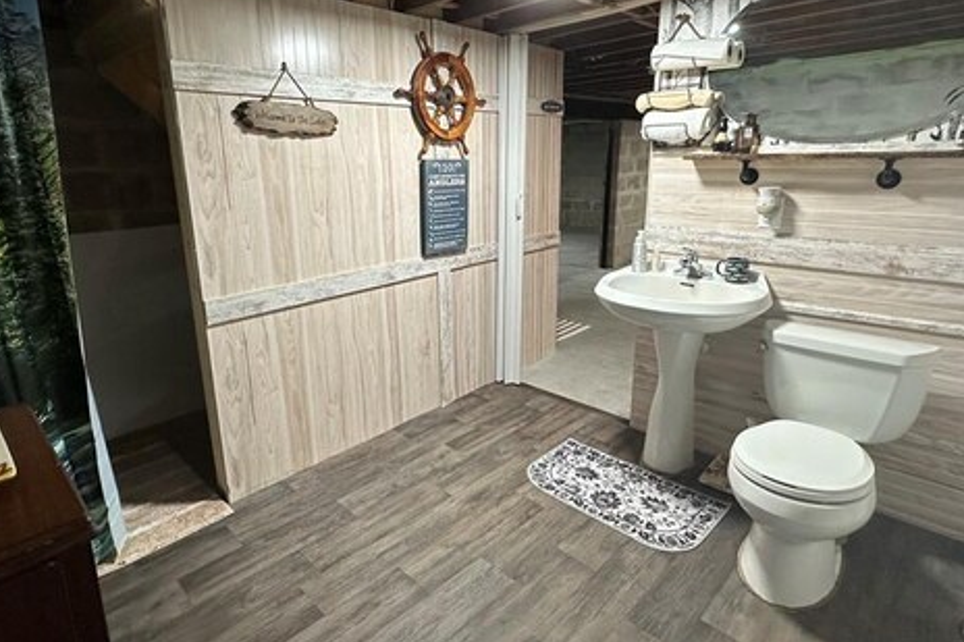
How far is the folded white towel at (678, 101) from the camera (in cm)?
221.7
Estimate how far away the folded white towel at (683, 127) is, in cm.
222.2
